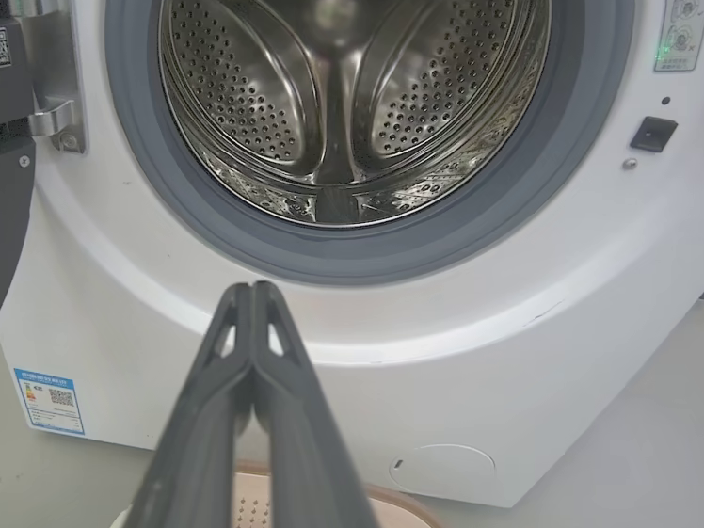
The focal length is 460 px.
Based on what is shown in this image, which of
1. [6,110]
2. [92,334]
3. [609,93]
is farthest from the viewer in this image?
[92,334]

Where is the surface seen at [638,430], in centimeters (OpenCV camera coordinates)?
(43.7, 25.8, 79.2)

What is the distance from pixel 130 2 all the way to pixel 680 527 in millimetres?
858

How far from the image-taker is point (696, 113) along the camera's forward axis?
0.339 m

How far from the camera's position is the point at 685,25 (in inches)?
12.12

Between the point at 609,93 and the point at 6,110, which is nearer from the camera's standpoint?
the point at 6,110

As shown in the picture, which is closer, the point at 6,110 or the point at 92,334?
the point at 6,110

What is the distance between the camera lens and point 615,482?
0.702m

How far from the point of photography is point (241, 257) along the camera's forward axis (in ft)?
1.263

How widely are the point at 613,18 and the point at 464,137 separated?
0.419 metres

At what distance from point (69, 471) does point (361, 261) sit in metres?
0.452

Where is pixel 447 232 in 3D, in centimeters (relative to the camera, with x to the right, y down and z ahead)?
(7.5, -2.5, 39.4)

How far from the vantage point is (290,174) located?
747 millimetres

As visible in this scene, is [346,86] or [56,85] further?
[346,86]

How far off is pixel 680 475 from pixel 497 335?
0.525 metres

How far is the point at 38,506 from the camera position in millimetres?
472

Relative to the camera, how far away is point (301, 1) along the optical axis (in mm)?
611

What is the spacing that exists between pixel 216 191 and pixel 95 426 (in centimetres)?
33.2

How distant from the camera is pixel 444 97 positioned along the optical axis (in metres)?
0.712

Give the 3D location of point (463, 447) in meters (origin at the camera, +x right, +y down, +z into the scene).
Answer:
(0.118, 0.199, 0.527)

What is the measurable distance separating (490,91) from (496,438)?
47.1cm

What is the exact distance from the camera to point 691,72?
12.80 inches

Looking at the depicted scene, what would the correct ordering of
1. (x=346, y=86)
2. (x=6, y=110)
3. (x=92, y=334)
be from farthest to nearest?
1. (x=346, y=86)
2. (x=92, y=334)
3. (x=6, y=110)
